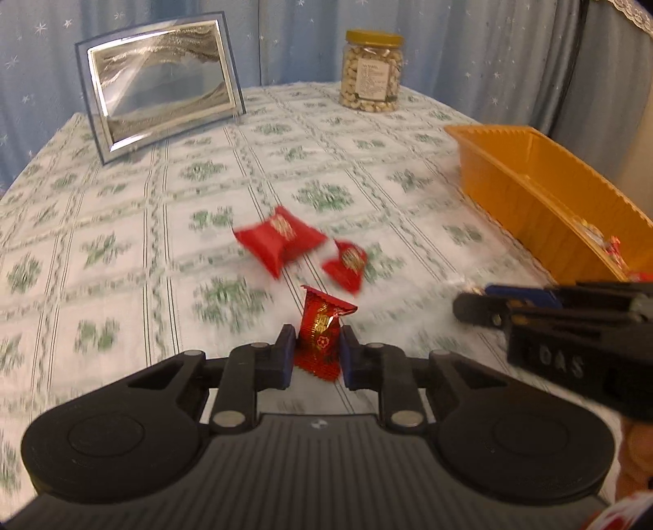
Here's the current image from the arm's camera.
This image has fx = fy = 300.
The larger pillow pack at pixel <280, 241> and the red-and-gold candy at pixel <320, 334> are 7.5 cm apart.
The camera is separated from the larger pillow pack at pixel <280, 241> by 19.6 cm.
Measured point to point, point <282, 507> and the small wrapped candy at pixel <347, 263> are 17.4 cm apart.
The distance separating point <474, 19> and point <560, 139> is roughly 67.4 cm.
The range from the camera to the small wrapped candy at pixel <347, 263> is 20.5 cm.
